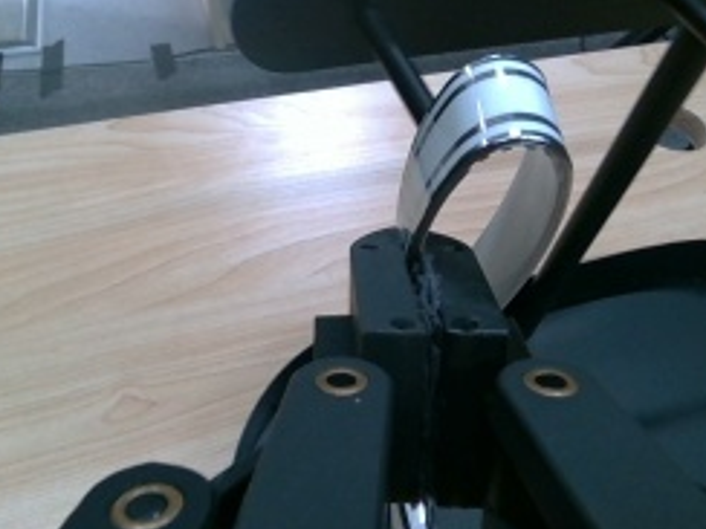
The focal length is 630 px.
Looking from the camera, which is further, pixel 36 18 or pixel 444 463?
pixel 36 18

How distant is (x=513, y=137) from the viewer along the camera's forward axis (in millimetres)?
92

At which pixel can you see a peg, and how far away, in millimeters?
(389,56), 98 millimeters

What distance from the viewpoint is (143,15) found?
57.35 inches

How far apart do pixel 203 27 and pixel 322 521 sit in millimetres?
1542

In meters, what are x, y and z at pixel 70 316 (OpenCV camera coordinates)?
(-0.129, 0.024, 0.284)

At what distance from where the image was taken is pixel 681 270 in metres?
0.309

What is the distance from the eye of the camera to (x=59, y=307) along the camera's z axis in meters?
0.287

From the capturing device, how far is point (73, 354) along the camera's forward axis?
27.3 cm

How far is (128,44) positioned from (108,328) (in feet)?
4.182

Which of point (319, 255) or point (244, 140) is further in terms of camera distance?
point (244, 140)

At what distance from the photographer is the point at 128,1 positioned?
4.896ft

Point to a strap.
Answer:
(490,157)

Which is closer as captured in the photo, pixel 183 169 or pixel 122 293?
pixel 122 293

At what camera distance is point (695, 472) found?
258 millimetres

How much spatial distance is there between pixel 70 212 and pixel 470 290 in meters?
0.281

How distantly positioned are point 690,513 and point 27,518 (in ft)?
0.788

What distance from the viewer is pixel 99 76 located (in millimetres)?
1305

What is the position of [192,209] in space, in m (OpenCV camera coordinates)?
(-0.085, -0.029, 0.331)
